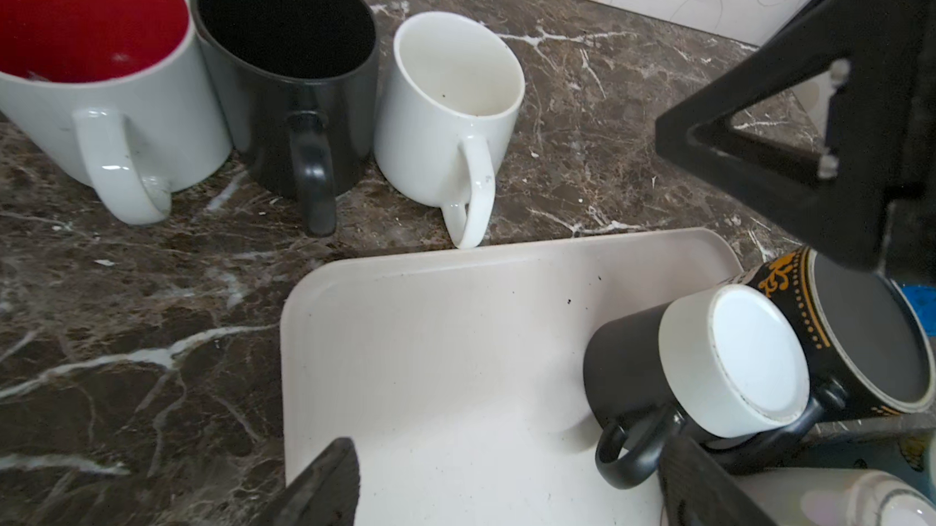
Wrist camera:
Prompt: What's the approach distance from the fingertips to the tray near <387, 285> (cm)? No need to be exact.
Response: Something like 14 cm.

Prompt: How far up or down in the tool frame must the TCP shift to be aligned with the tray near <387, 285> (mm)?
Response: The up/down offset of the tray near <387, 285> from the tool axis, in the tool frame, is 38 mm down.

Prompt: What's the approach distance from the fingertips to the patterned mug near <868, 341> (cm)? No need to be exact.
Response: Something like 11 cm.

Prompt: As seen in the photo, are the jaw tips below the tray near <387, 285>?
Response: Yes.

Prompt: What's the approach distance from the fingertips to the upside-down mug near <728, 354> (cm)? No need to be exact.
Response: Something like 8 cm.

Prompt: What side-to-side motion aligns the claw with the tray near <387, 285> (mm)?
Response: 77 mm left, approximately.

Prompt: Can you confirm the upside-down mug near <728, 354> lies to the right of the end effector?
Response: yes

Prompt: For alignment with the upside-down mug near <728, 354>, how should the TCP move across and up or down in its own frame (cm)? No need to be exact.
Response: Move the gripper 11 cm right and 4 cm down.

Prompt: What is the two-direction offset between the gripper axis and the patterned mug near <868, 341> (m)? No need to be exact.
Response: The in-plane displacement from the gripper axis to the patterned mug near <868, 341> amounts to 0.21 m right and 0.05 m down.

